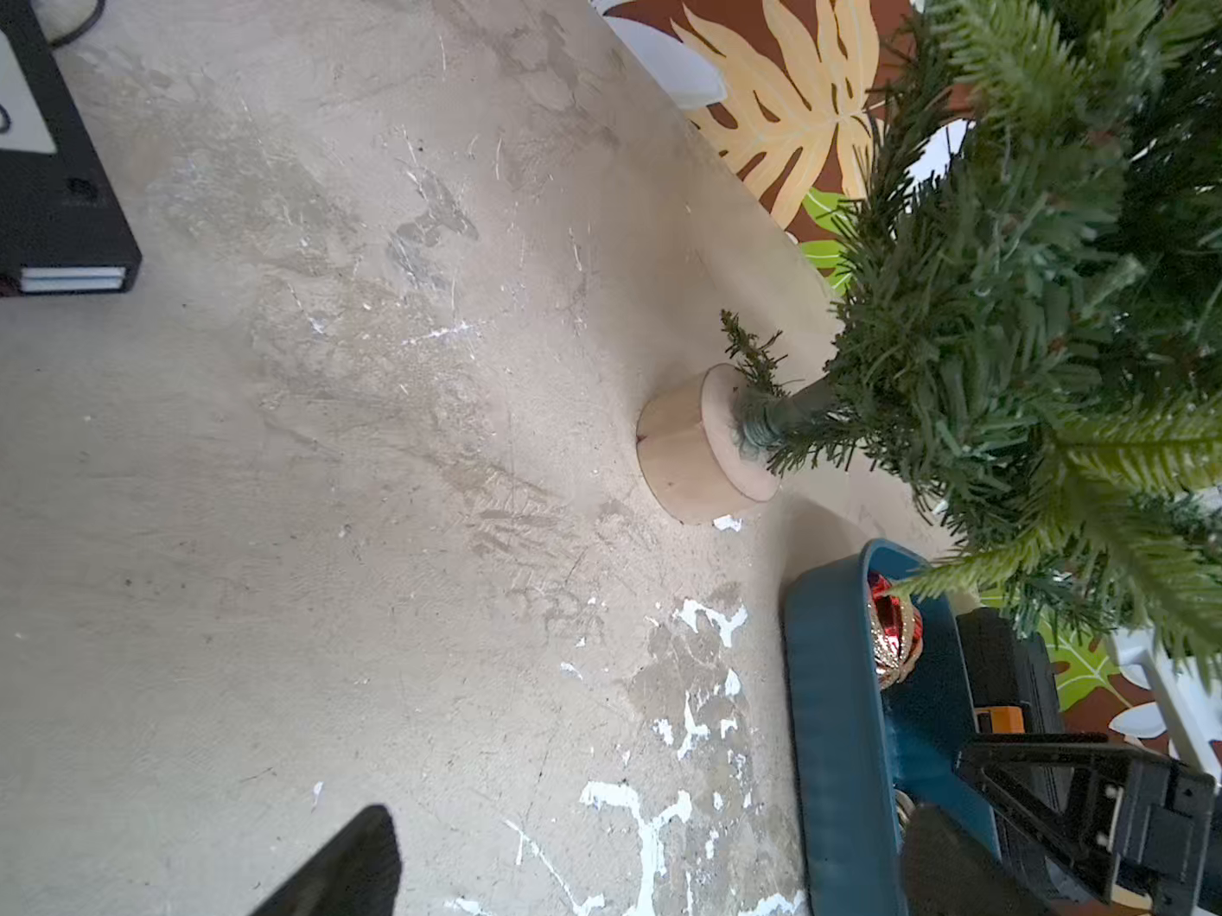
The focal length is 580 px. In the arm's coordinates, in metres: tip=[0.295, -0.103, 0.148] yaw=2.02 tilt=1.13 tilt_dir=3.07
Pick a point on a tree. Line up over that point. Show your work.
Tree: at (1172, 293)
Where the gripper would land: (336, 822)
Error right in the image ≈ 0.099 m
Error up in the image ≈ 0.118 m
Image right, in the arm's axes = (cos(yaw), sin(yaw)) = (cos(2.02), sin(2.02)) = (-0.434, 0.901)
Image up, in the arm's axes = (-sin(yaw), cos(yaw)) = (-0.901, -0.434)
Move = error right * image right + error up * image up = 0.099 * (-0.434, 0.901) + 0.118 * (-0.901, -0.434) = (-0.149, 0.038) m
Target = tip + move = (0.295, -0.103) + (-0.149, 0.038) = (0.146, -0.065) m
Distance to move = sqrt((-0.149)^2 + 0.038^2) = 0.154 m
Already lined up (within 0.02 m)? 0.154 >= 0.02, so no
